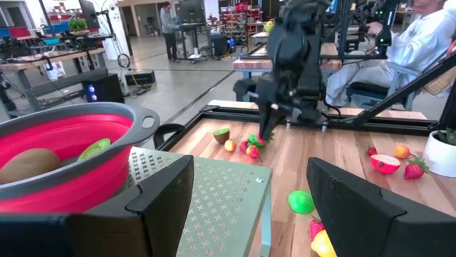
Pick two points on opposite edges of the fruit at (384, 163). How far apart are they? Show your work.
Physical size ≈ 4.2 cm
Edges: (382, 173), (386, 155)
Size in the image = √((386 − 382)² + (173 − 155)²) = 18 px
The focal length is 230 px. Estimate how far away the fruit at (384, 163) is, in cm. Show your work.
Depth = focal length × physical size ÷ size in the image = 230 × 4.2 ÷ 18 = 53.7 cm
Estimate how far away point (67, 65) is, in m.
3.589
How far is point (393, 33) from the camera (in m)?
1.503
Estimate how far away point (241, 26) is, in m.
5.509
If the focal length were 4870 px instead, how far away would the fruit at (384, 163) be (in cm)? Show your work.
Depth = focal length × physical size ÷ size in the image = 4870 × 4.2 ÷ 18 = 1136.3 cm
